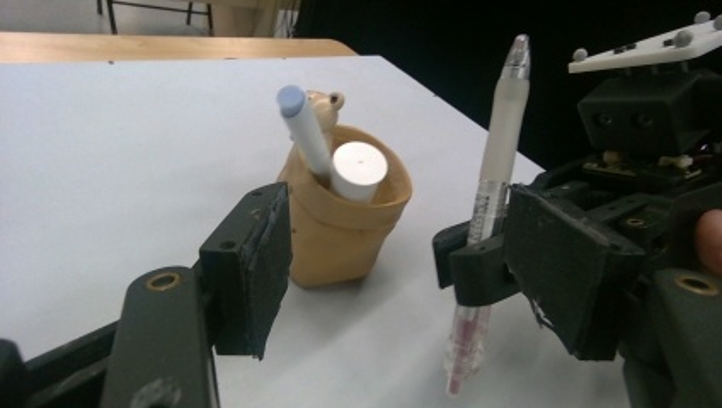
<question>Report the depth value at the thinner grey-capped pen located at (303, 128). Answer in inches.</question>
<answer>6.0in or so.</answer>
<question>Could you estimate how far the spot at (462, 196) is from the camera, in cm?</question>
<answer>The camera is 37.7cm from the spot at (462, 196).</answer>
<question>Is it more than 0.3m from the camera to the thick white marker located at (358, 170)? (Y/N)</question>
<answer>N</answer>
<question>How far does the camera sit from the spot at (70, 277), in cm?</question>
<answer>It's about 18.9cm away.</answer>
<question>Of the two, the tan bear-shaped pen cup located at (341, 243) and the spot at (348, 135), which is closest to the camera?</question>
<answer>The tan bear-shaped pen cup located at (341, 243), it seems.</answer>
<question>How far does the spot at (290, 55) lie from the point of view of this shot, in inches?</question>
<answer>Roughly 21.4in from the viewpoint.</answer>
